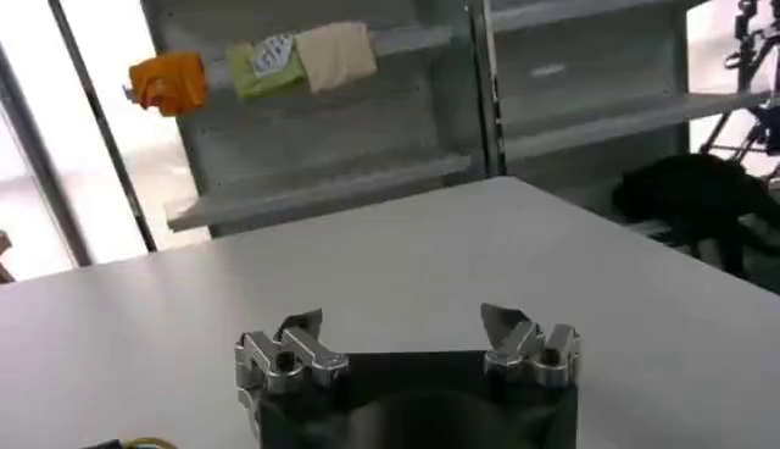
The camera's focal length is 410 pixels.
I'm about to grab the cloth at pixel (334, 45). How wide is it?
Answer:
7.2 in
